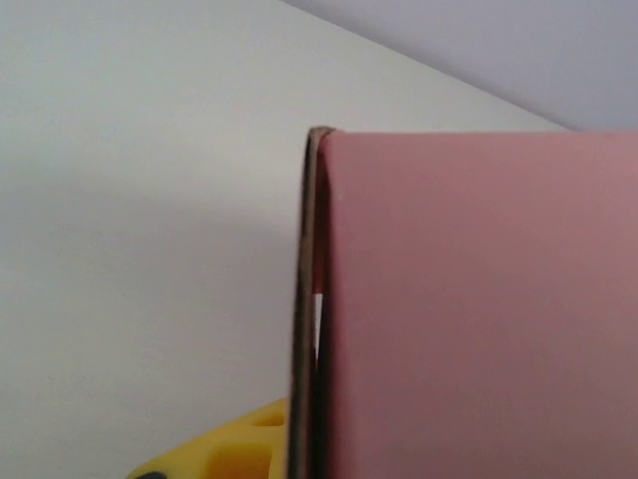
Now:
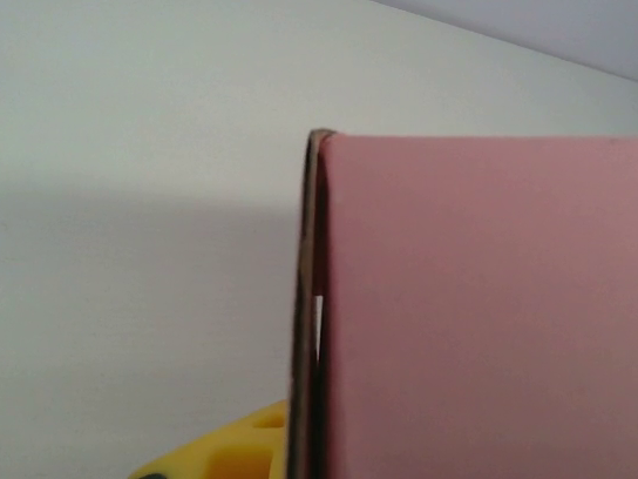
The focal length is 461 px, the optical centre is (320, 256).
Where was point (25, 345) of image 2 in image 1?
[102, 346]
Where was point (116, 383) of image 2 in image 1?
[176, 397]
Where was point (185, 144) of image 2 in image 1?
[265, 183]
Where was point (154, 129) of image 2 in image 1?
[239, 164]
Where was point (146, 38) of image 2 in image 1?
[242, 80]
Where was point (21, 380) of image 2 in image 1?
[94, 379]
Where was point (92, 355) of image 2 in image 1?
[158, 366]
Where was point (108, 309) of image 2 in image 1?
[178, 325]
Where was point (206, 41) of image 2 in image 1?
[295, 91]
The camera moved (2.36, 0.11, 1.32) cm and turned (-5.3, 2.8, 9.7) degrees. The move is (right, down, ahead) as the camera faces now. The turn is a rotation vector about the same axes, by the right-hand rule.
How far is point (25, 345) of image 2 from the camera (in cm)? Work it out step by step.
Match in image 1: (102, 346)
Lens distortion: small
With the camera's turn undone = (102, 346) rotated by (5.3, -2.8, -9.7) degrees = (93, 342)
Disparity in x = 93 - 25 = 68 px
Pixels from centre = 93 - 320 = -227 px
Depth = (focal length · move right - pixels from centre · move ahead) / disparity = (461 · 2.36 - (-227) · 1.32) / 68 = (1087.96 - (-299.64)) / 68 = 1387.6 / 68 = 20.4 cm
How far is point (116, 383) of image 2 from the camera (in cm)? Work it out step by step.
Match in image 1: (176, 397)
Lens distortion: small
With the camera's turn undone = (176, 397) rotated by (5.3, -2.8, -9.7) degrees = (177, 377)
Disparity in x = 177 - 116 = 61 px
Pixels from centre = 177 - 320 = -143 px
Depth = (focal length · move right - pixels from centre · move ahead) / disparity = (461 · 2.36 - (-143) · 1.32) / 61 = (1087.96 - (-188.76)) / 61 = 1276.72 / 61 = 20.9 cm
